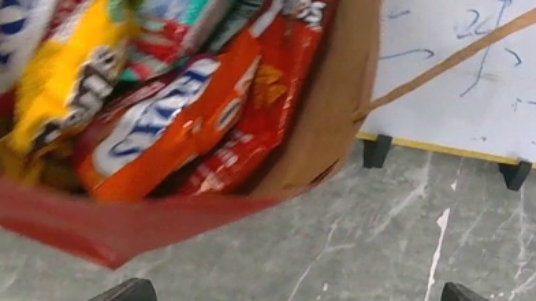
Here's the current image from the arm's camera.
If the robot clears objects from left to right in the image, which does it pick first, the red-orange packet at column 177, row 116 or the yellow packet at column 74, row 71?
1) the red-orange packet
2) the yellow packet

2

Mirror the photo across its vertical centre line. From the red-orange packet at column 177, row 116, which way is the yellow packet at column 74, row 71 now, right or left?
1) right
2) left

1

